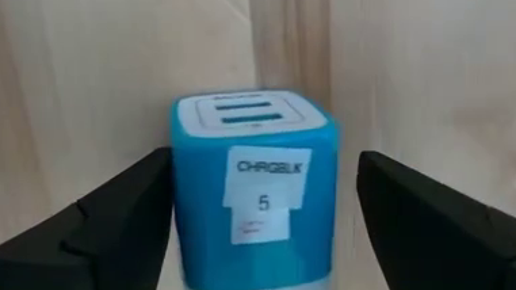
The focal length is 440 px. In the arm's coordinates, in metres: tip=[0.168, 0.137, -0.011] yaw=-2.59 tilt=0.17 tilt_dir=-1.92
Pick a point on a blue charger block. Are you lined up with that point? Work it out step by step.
Blue charger block: pixel (255, 137)
Going straight down, the gripper lands at: (268, 167)
Gap right in the picture ~ -0.008 m
Gap up in the picture ~ 0.018 m
Picture right, in the arm's axes = (cos(yaw), sin(yaw)) = (cos(-2.59), sin(-2.59)) = (-0.852, -0.524)
Picture up, in the arm's axes = (-sin(yaw), cos(yaw)) = (0.524, -0.852)
Move = gap right * picture right + gap up * picture up = -0.008 * (-0.852, -0.524) + 0.018 * (0.524, -0.852) = (0.016, -0.011) m
Goal = tip + move = (0.168, 0.137) + (0.016, -0.011) = (0.184, 0.126) m
Distance to move = sqrt(0.016**2 + (-0.011)**2) = 0.019 m
Lined up (within 0.02 m)? 0.019 < 0.02, so yes
